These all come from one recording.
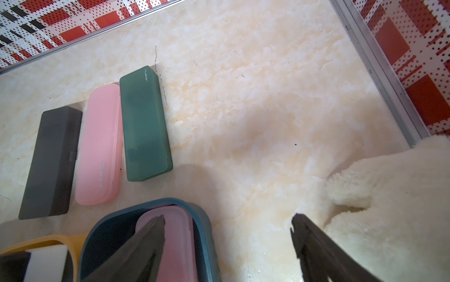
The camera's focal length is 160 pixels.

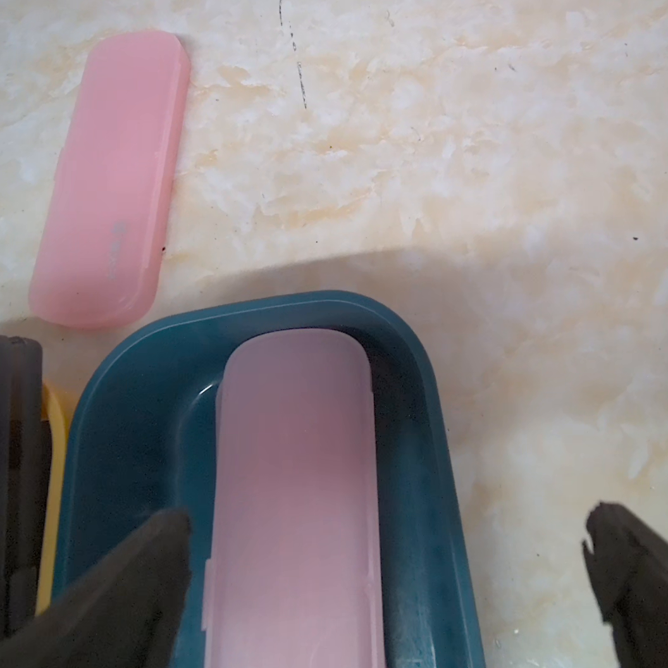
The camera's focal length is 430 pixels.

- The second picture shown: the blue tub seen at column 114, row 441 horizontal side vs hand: left
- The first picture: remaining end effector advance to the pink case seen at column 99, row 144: 20.5 centimetres
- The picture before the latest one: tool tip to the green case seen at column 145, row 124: 25.6 centimetres
